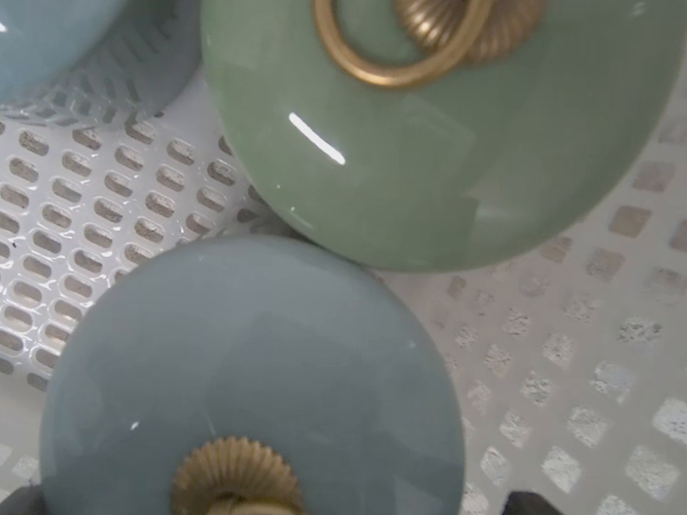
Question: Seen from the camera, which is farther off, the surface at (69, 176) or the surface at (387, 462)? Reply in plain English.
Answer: The surface at (69, 176) is the farther one.

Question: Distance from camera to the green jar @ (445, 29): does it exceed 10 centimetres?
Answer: nope

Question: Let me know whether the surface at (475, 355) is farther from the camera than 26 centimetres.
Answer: nope

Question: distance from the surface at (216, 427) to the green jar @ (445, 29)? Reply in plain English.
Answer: Close to 7.1 centimetres.

